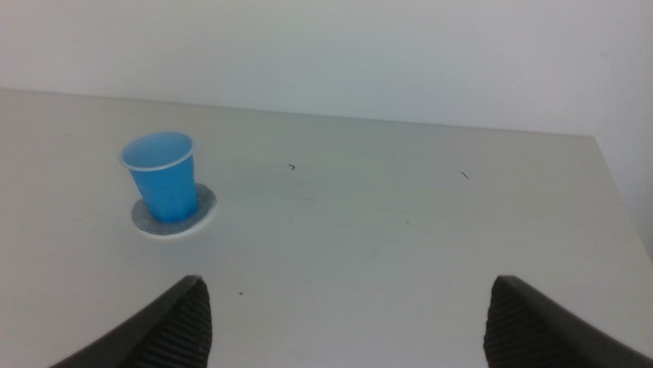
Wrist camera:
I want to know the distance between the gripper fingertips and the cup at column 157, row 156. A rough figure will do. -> about 39 cm
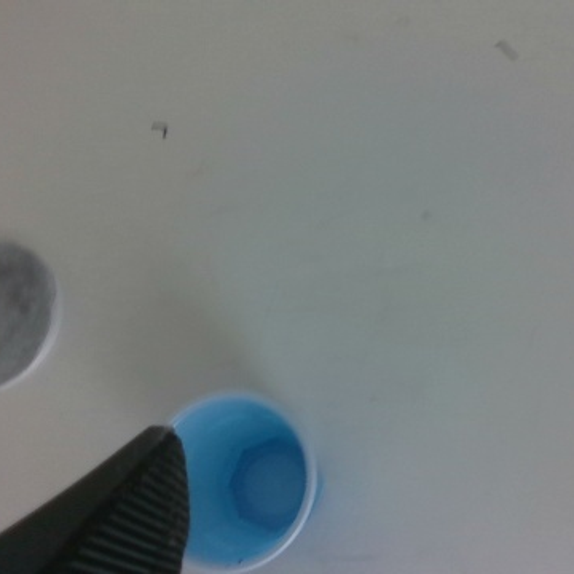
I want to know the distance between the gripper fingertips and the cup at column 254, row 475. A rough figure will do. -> about 25 cm
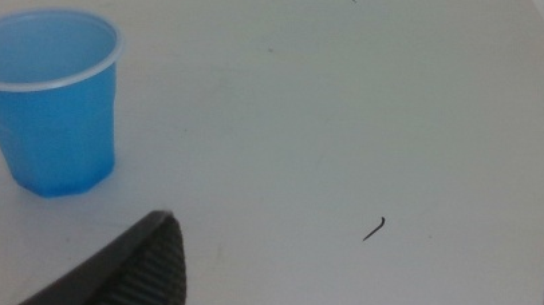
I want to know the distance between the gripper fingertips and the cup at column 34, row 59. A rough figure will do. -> about 25 cm
